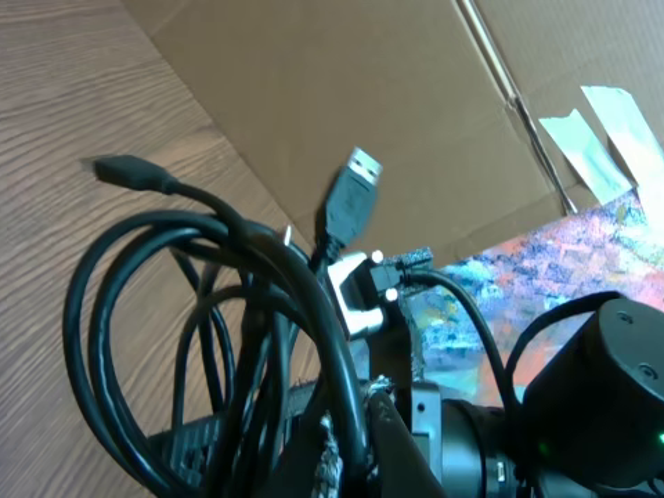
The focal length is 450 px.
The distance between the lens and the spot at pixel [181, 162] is 68.0 centimetres.
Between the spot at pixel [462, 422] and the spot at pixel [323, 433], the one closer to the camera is the spot at pixel [323, 433].
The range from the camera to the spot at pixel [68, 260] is 47.9 centimetres.
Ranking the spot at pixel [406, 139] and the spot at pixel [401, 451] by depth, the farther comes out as the spot at pixel [406, 139].
